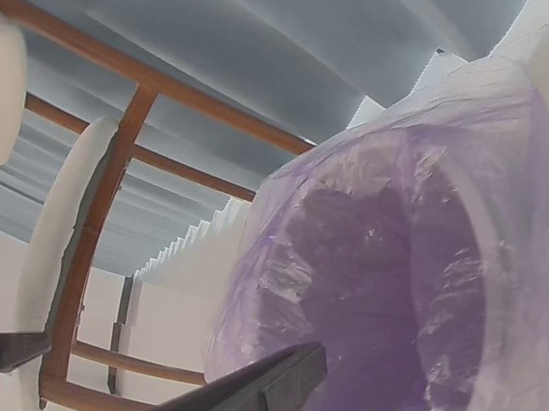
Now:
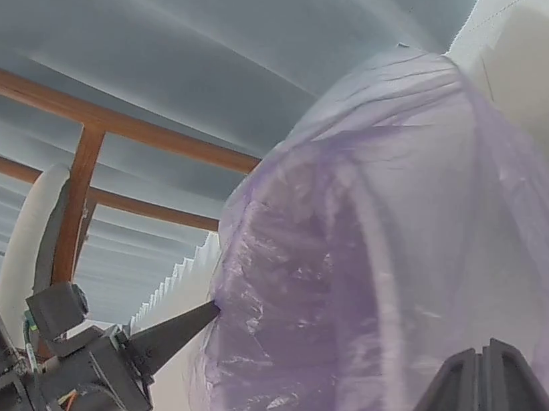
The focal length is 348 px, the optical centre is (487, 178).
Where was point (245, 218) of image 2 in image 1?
[298, 192]
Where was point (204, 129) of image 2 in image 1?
[246, 102]
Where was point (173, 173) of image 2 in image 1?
[208, 139]
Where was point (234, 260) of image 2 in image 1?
[281, 230]
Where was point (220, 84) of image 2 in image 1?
[266, 63]
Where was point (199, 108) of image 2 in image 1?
[244, 83]
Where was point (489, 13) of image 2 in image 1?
[525, 29]
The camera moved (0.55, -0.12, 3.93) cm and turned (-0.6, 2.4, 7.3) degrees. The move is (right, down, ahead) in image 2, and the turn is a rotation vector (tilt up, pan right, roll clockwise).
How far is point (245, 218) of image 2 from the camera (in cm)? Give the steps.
Same point in image 1: (298, 192)
Lens distortion: too large to triangulate
Estimated depth ≈ 18.9 cm
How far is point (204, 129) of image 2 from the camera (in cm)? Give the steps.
Same point in image 1: (246, 102)
Lens distortion: too large to triangulate
Estimated depth ≈ 48.9 cm
